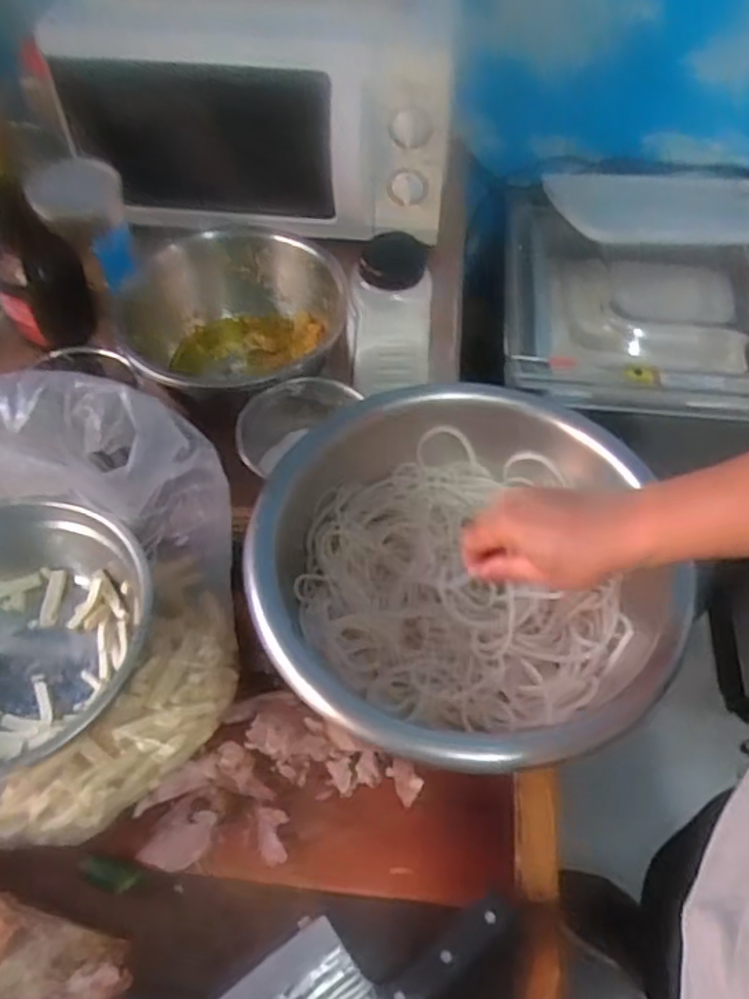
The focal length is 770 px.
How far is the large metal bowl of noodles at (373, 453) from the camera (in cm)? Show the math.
Edge pixels: (243, 579), (697, 579)
Physical span: about 38.7 cm
Apparent span = 697 - 243 = 454 px
Depth = focal length * physical span / apparent span = 770 * 38.7 / 454 = 65.6 cm
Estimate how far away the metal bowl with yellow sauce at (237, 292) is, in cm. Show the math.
Edge pixels: (112, 312), (347, 312)
Physical span: about 26.2 cm
Apparent span = 347 - 112 = 235 px
Depth = focal length * physical span / apparent span = 770 * 26.2 / 235 = 85.8 cm
